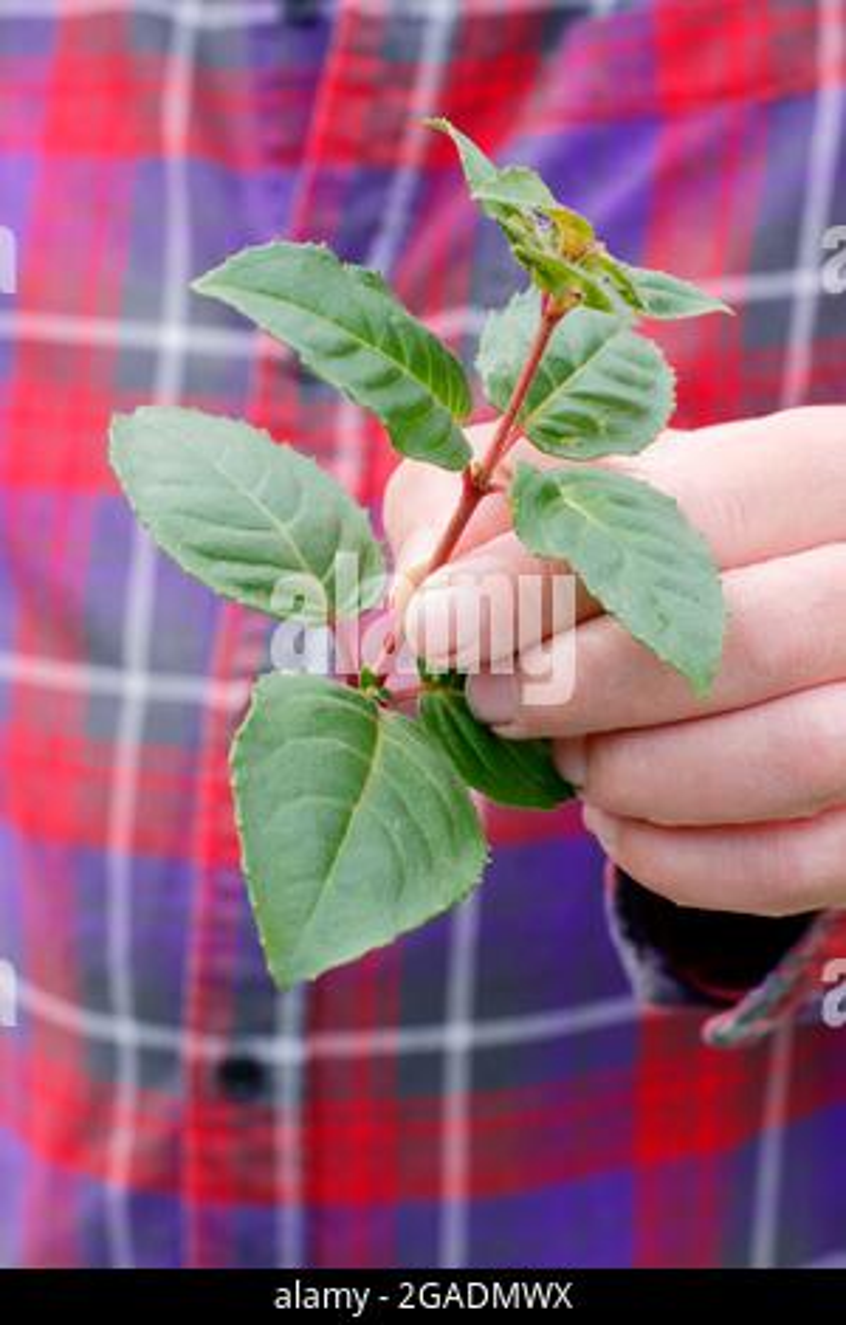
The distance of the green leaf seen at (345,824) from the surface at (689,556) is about 0.056 m.
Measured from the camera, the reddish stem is 0.344 m away.
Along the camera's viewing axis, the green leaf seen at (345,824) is 0.335 m out.
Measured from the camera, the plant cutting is 0.365 m away.
